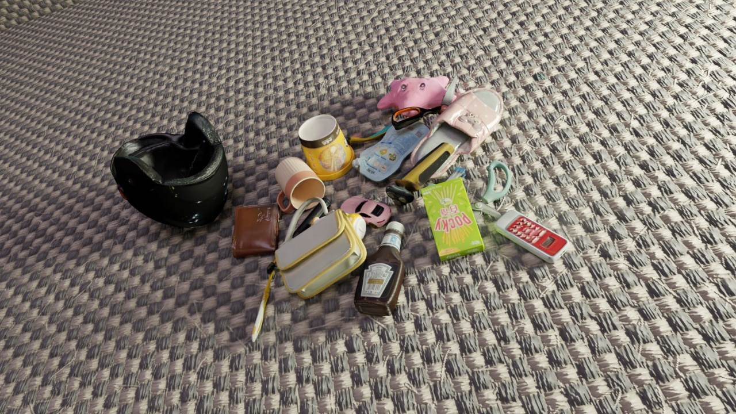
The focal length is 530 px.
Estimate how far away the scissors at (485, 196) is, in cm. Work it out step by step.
Opposite edges: (446, 180), (512, 180)
Real size across the line of sight ≈ 13.2 cm
Apparent size = 512 - 446 = 66 px
Distance from the camera = focal length × real size / apparent size = 530 × 13.2 / 66 = 106.0 cm
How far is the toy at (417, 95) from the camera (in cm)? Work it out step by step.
Opposite edges: (379, 101), (443, 99)
Real size across the line of sight ≈ 15.8 cm
Apparent size = √((443 - 379)² + (101 - 99)²) = 64 px
Distance from the camera = focal length × real size / apparent size = 530 × 15.8 / 64 = 130.8 cm
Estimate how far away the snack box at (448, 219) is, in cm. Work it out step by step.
Opposite edges: (442, 182), (464, 255)
Real size across the line of sight ≈ 14.7 cm
Apparent size = √((464 - 442)² + (255 - 182)²) = 76 px
Distance from the camera = focal length × real size / apparent size = 530 × 14.7 / 76 = 102.5 cm
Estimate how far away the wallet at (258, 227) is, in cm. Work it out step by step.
Opposite edges: (255, 204), (255, 255)
Real size across the line of sight ≈ 11.1 cm
Apparent size = 255 - 204 = 51 px
Distance from the camera = focal length × real size / apparent size = 530 × 11.1 / 51 = 115.4 cm
